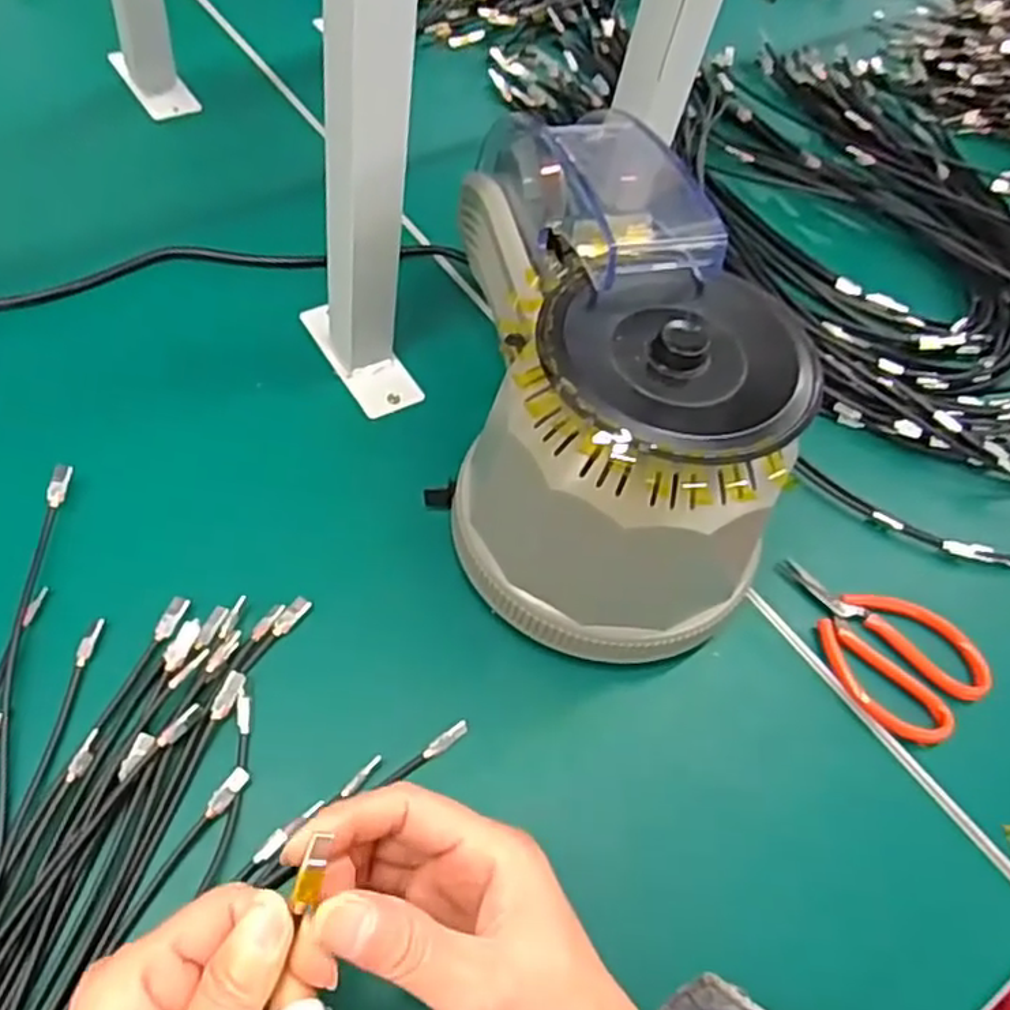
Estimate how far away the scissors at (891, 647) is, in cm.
43.4
